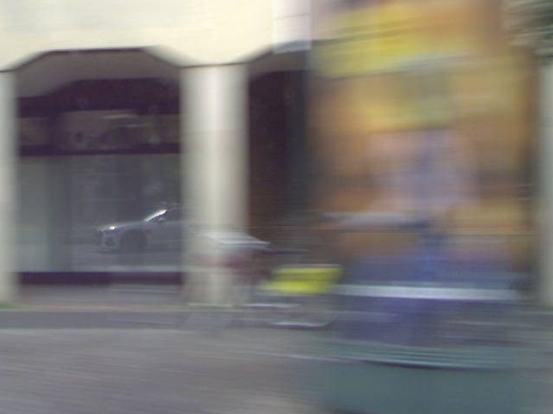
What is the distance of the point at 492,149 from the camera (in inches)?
226

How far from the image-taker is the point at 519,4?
578 cm

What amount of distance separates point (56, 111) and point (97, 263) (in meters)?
2.59

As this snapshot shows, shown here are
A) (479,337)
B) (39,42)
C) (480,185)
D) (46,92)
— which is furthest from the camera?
(46,92)

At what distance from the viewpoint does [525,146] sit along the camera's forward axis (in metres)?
5.83

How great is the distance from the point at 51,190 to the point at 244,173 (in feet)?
10.8

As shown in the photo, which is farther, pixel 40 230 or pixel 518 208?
pixel 40 230

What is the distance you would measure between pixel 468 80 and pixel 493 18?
1.32 ft

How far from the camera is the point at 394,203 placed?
570 cm

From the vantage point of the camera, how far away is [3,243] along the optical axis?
11.2 m

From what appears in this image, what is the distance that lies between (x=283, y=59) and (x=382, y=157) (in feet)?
23.4

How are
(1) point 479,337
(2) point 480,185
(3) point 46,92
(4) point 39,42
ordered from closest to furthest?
(1) point 479,337, (2) point 480,185, (4) point 39,42, (3) point 46,92

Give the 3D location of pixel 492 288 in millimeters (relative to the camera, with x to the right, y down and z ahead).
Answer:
(1246, 472, 5484)

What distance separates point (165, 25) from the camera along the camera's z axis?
37.2ft

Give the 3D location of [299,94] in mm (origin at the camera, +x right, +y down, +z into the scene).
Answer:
(313, -1746, 13979)

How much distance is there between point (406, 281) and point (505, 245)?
64 centimetres

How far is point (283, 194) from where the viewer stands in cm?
1396

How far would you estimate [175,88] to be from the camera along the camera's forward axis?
14.1m

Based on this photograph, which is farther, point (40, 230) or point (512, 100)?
point (40, 230)

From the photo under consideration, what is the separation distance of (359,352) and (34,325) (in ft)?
17.0

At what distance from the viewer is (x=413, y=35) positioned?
5.70 meters

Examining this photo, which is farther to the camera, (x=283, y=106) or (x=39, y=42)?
(x=283, y=106)

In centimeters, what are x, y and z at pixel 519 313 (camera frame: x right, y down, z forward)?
(148, 65, 581)
